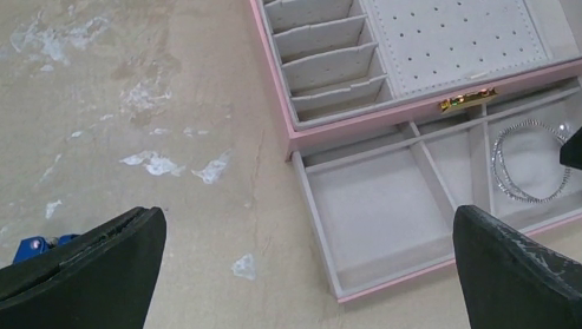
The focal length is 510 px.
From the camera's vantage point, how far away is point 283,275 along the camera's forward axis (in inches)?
13.80

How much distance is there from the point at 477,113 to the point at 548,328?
301mm

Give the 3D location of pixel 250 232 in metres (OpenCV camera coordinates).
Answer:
(-0.027, 0.046, 0.354)

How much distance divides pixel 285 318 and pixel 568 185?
0.763 ft

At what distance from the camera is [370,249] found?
0.356 meters

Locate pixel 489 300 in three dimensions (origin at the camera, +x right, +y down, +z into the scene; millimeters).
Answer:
(45, 31, 114)

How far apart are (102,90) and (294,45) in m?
0.149

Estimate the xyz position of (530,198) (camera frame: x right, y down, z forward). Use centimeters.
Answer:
(18.0, 2.6, 36.8)

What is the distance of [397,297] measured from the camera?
0.352 metres

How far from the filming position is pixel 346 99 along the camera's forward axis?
298mm

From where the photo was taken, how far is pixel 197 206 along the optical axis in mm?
355

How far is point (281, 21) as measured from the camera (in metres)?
0.306

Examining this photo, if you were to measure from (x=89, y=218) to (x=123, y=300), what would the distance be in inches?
9.65

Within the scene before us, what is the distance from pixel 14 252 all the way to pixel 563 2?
41.2cm

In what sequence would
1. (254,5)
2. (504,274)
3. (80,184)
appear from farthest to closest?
(80,184)
(254,5)
(504,274)

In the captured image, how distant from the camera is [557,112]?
37.3cm

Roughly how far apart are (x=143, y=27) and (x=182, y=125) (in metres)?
0.080

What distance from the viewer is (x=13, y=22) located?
36.9cm

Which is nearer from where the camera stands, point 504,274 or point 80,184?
point 504,274

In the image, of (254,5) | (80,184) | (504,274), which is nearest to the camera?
(504,274)

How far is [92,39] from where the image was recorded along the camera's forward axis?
370 mm

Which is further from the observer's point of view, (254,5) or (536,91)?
(536,91)

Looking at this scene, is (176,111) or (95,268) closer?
(95,268)
